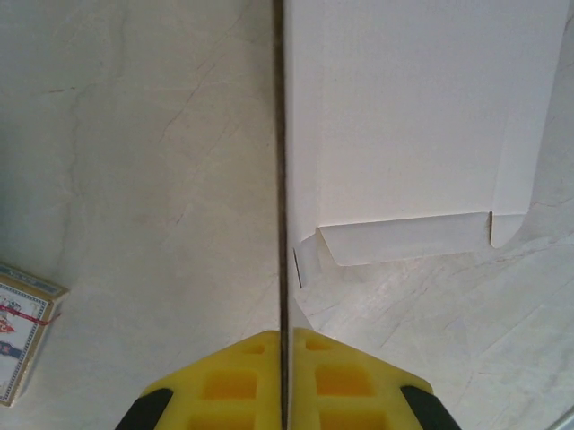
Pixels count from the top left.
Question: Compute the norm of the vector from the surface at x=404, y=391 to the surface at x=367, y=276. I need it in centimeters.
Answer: About 20.4 centimeters.

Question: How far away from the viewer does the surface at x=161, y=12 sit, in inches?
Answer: Looks like 8.9 inches.

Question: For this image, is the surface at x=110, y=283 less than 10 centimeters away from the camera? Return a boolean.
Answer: false

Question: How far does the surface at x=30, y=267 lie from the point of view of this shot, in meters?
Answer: Roughly 0.248 meters from the viewpoint.

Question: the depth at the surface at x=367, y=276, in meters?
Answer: The depth is 0.261 meters.

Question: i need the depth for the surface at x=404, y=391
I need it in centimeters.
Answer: Around 6.1 centimeters.

